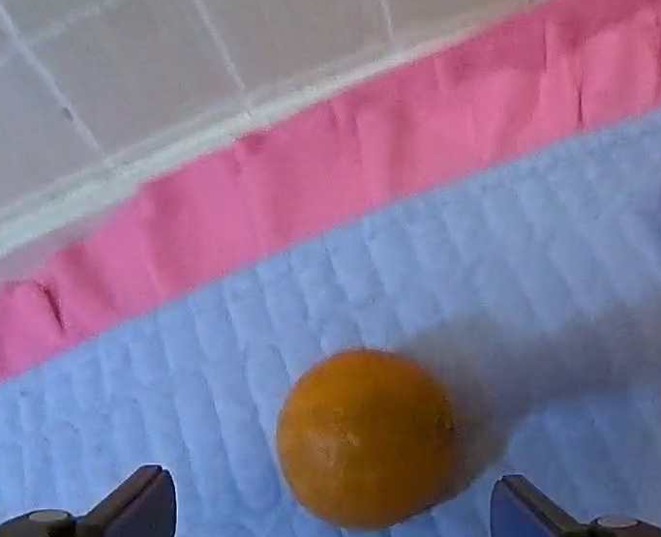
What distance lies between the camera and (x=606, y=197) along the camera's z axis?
277 mm

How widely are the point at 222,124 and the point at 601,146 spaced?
0.17 m

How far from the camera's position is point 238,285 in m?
0.30

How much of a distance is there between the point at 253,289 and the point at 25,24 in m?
0.15

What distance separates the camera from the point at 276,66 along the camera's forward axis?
0.32m

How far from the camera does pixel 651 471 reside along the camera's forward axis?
215 mm

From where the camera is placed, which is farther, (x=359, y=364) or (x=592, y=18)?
(x=592, y=18)

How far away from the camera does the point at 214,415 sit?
0.27 metres

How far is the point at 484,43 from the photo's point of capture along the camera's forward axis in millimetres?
311

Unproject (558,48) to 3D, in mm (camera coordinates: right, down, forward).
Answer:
(101, -98, 300)

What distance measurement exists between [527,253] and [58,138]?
0.21m

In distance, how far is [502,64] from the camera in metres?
0.31

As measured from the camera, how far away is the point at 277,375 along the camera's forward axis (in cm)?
27.3

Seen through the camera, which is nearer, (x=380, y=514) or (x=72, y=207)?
(x=380, y=514)

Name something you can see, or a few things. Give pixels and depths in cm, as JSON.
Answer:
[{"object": "larger orange", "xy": [364, 439], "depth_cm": 20.2}, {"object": "pink ruffled cloth", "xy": [335, 149], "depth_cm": 31.1}]

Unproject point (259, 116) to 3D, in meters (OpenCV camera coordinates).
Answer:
(-0.033, -0.070, 0.328)

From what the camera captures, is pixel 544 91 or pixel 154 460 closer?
pixel 154 460

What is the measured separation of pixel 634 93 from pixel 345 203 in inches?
5.41
